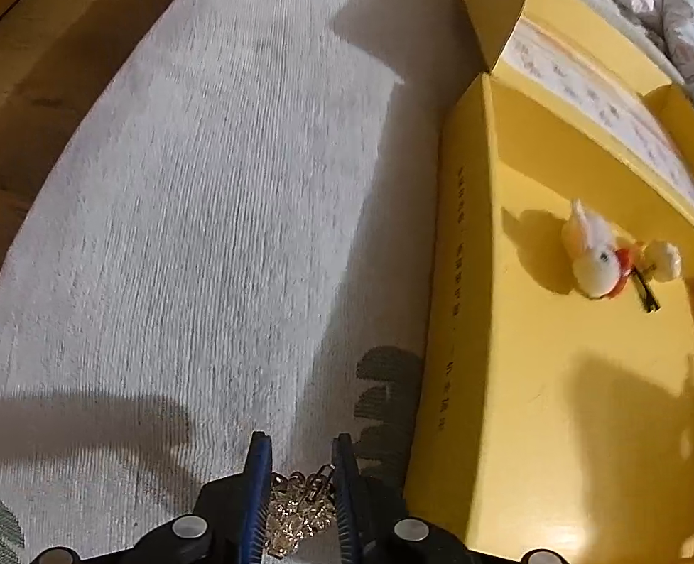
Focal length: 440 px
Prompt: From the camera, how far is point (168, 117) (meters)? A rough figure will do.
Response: Depth: 0.20 meters.

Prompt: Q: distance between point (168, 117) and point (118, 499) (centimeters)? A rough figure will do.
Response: It's about 18 centimeters.

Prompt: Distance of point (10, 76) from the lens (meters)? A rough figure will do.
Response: 0.61 meters or so.

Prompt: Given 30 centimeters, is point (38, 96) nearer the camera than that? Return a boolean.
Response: false

